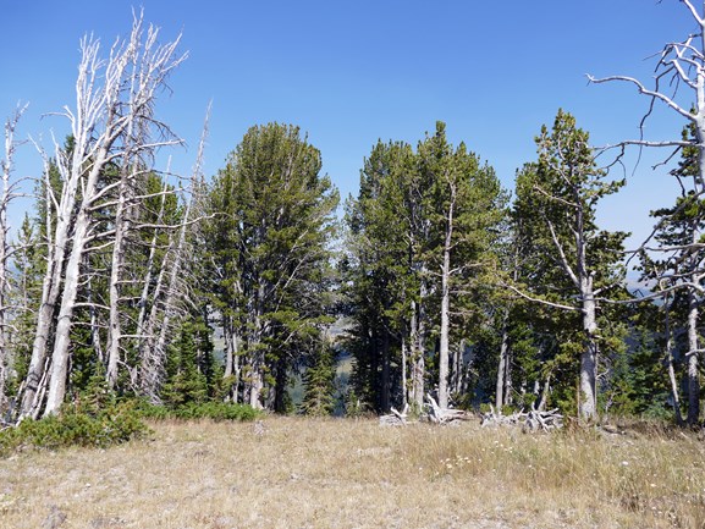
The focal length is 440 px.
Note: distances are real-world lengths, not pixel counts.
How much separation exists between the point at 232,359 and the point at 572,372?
1931 cm

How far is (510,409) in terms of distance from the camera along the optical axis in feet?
62.0

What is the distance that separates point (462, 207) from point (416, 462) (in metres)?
14.6

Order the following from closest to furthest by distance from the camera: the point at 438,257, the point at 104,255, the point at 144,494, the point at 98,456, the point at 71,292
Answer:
the point at 144,494
the point at 98,456
the point at 71,292
the point at 104,255
the point at 438,257

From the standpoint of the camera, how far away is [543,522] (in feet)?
18.2

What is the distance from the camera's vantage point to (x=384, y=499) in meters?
6.59

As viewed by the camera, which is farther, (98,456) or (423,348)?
(423,348)

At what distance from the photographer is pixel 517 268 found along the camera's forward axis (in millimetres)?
25781

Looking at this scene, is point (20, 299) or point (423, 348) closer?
point (20, 299)

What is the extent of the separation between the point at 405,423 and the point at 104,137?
42.3 feet

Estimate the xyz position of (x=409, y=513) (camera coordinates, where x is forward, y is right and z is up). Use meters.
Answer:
(5.96, 0.78, -3.39)

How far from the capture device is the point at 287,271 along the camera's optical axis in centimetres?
2424

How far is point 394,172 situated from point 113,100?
14.9m

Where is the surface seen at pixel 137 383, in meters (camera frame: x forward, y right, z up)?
(18.67, -9.24, -5.09)

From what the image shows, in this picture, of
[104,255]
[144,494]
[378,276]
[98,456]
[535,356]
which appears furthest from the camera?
[535,356]

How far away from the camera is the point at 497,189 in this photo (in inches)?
1095

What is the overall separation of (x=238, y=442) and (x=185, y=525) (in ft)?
19.8

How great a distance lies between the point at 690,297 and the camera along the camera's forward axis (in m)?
16.9

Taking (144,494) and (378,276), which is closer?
(144,494)

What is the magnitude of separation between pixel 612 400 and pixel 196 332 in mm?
28837

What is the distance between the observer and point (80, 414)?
10.6 meters

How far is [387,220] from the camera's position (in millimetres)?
23619

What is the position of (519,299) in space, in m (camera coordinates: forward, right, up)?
(17.26, 6.57, -1.39)
